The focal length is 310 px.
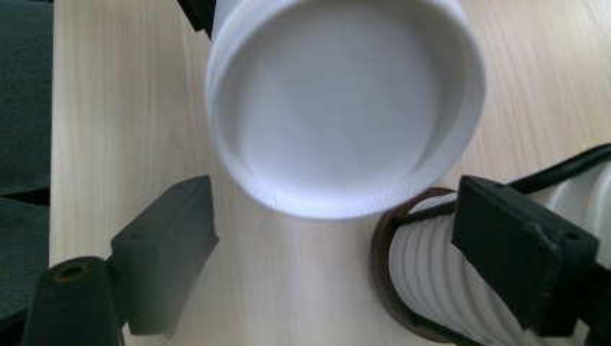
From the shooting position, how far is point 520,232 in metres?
0.073

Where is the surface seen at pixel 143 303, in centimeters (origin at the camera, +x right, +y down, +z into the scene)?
(-3.5, 2.8, 6.7)

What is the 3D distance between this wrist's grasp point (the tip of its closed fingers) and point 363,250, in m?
0.127

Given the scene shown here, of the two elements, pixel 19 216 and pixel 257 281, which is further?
pixel 19 216

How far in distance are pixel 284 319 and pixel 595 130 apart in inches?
12.98

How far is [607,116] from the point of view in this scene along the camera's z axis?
0.983 ft

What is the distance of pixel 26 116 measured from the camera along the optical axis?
266 mm

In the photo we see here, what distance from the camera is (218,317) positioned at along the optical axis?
0.196m

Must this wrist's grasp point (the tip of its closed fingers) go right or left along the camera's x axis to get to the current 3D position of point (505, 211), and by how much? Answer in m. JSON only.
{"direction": "right", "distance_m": 0.041}

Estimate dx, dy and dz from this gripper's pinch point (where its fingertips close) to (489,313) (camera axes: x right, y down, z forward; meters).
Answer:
(0.064, 0.050, 0.011)

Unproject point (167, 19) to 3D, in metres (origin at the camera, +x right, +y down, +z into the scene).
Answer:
(-0.101, -0.113, 0.229)

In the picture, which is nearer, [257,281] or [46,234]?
[257,281]

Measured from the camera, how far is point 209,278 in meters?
0.200

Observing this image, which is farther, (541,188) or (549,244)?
(541,188)

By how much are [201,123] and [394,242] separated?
0.512 ft

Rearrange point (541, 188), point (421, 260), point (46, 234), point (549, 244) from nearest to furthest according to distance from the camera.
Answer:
point (549, 244), point (541, 188), point (421, 260), point (46, 234)

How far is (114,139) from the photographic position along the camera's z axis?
20.3cm

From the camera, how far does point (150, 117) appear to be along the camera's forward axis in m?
0.211

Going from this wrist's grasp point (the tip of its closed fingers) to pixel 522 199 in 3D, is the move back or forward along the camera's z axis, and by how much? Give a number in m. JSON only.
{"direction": "back", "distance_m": 0.031}

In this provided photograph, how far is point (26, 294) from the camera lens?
0.235 metres

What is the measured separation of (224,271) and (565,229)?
0.181 metres

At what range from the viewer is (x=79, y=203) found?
191 mm

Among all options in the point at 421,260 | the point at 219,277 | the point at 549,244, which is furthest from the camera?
the point at 219,277

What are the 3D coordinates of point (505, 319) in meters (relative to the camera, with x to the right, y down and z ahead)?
(0.072, 0.053, 0.112)

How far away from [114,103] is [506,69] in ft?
1.065

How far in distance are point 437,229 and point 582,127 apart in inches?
9.22

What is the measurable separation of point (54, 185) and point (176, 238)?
0.554 ft
